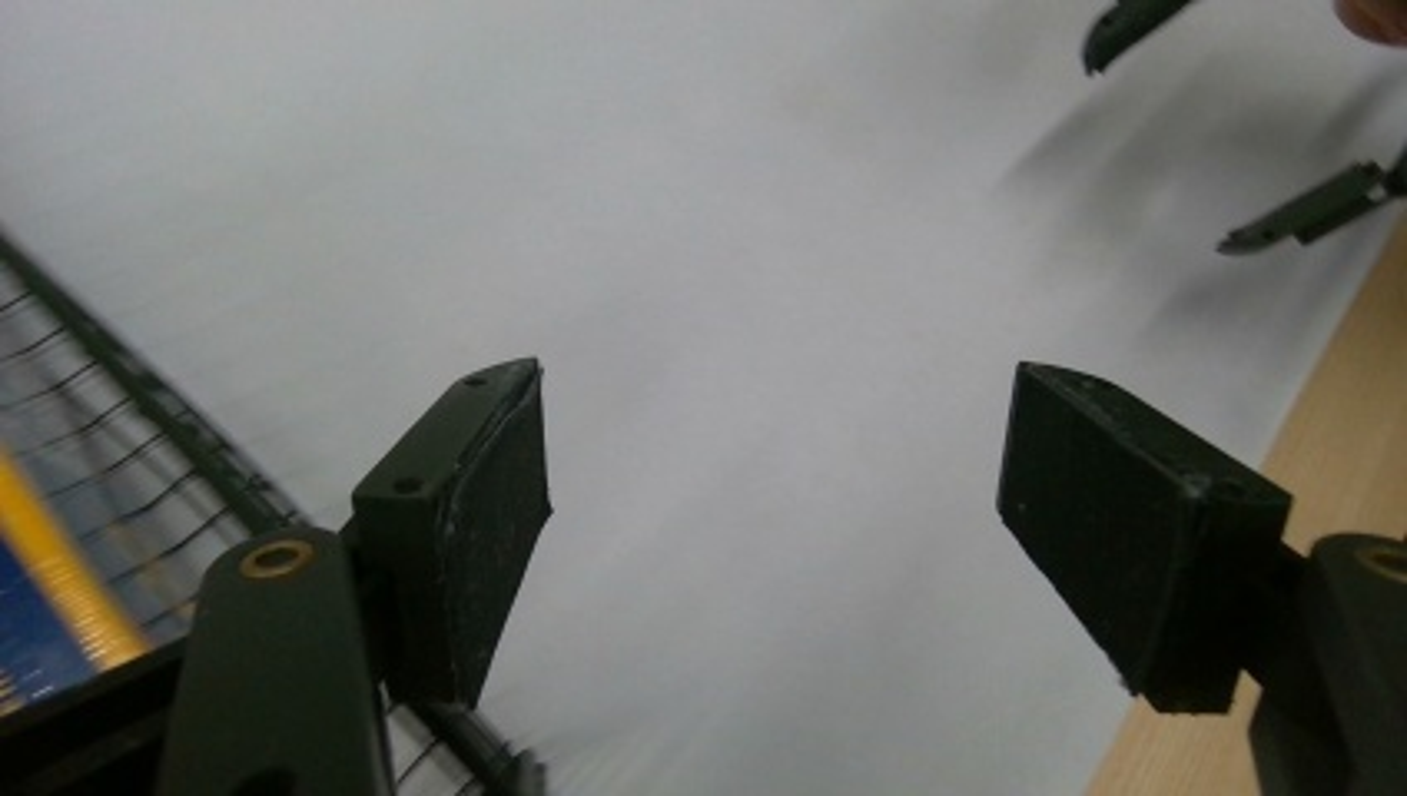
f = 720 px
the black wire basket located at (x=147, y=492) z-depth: 7.1 inches
